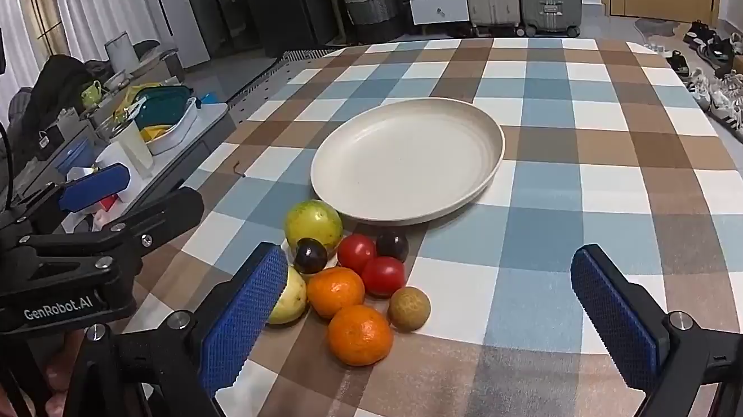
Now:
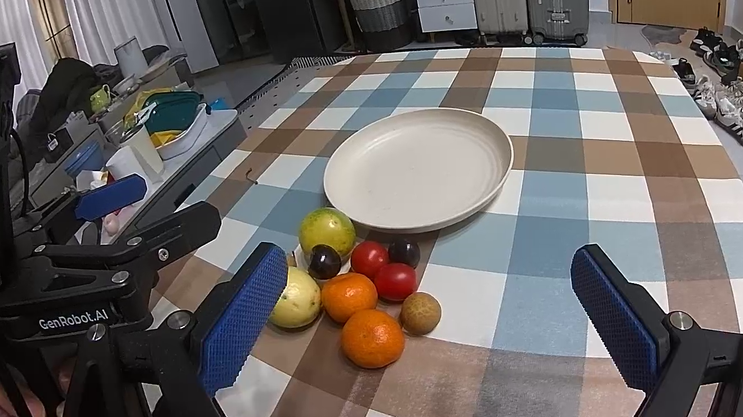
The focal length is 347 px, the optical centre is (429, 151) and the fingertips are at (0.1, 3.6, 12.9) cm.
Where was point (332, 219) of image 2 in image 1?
[318, 212]
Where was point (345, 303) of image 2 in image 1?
[331, 298]
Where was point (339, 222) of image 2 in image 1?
[326, 215]
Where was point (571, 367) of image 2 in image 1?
[567, 364]
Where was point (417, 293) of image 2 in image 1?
[405, 288]
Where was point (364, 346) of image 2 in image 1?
[351, 343]
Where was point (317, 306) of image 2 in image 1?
[303, 302]
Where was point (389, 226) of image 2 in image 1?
[377, 218]
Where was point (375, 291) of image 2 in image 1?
[362, 286]
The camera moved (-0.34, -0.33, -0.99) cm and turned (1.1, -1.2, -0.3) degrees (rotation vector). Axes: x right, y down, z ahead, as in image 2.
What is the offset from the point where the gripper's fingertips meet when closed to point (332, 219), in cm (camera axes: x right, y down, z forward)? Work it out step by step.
Match in image 1: (318, 212)
Lens distortion: small
Corrected for the turn = (318, 212) rotated by (-1.1, 1.2, 0.3) degrees = (325, 218)
Disparity in x = 325 - 332 = -7 px, too small to triangulate
Depth by eye ~ 29.8 cm
Right of the camera ~ -8.7 cm
Down from the camera ~ 6.2 cm
From the fingertips = (right, down, depth) - fingertips = (-8.7, 6.2, 29.8) - (0.1, 3.6, 12.9) = (-8.8, 2.6, 16.9) cm
Would closing now pinch that exact spot? no
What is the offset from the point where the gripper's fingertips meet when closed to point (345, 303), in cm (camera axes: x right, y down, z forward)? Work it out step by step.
Match in image 1: (331, 298)
Lens distortion: too large to triangulate
Depth by eye ~ 24.2 cm
Right of the camera ~ -6.4 cm
Down from the camera ~ 11.6 cm
From the fingertips = (right, down, depth) - fingertips = (-6.4, 11.6, 24.2) - (0.1, 3.6, 12.9) = (-6.5, 8.0, 11.3) cm
Would closing now pinch that exact spot? no
